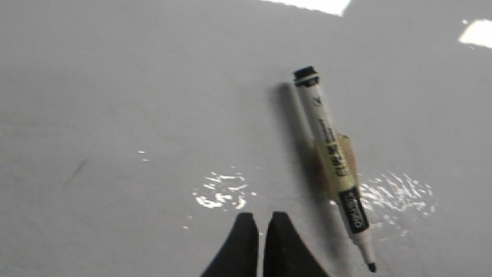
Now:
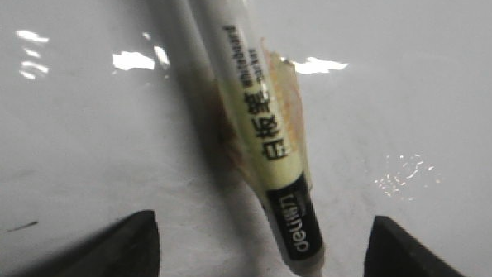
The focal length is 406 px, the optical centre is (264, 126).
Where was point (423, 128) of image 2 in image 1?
[434, 184]
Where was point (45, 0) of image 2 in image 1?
[251, 113]
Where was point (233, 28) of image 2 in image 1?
[321, 120]
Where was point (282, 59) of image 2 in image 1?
[343, 135]
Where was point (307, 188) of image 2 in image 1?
[359, 195]
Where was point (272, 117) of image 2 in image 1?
[339, 156]
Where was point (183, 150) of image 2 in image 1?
[298, 179]
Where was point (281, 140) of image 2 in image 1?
[344, 167]
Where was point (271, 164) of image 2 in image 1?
[339, 178]
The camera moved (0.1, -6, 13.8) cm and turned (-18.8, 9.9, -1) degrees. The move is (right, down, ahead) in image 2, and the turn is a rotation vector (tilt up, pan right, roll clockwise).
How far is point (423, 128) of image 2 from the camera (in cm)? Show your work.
In image 1: (434, 184)
Lens distortion: small
Without the rotation = (434, 184) rotated by (18.8, -9.9, 1) degrees = (357, 52)
Shift in y = 52 - 128 = -76 px
Pixels from centre = 52 - 126 = -74 px
Depth = (focal length · move down - pixels from centre · move ahead) / shift = (406 · (-6) - (-74) · 13.8) / (-76) = (-2436 - (-1021.2)) / (-76) = -1414.8 / (-76) = 18.6 cm
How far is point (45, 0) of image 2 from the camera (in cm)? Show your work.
In image 1: (251, 113)
Lens distortion: small
Without the rotation = (251, 113) rotated by (18.8, -9.9, 1) degrees = (177, -30)
Shift in x = 177 - 45 = 132 px
Pixels from centre = 177 - 264 = -87 px
Depth = (focal length · move right - pixels from centre · move ahead) / shift = (406 · 0.1 - (-87) · 13.8) / 132 = (40.6 - (-1200.6)) / 132 = 1241.2 / 132 = 9.4 cm
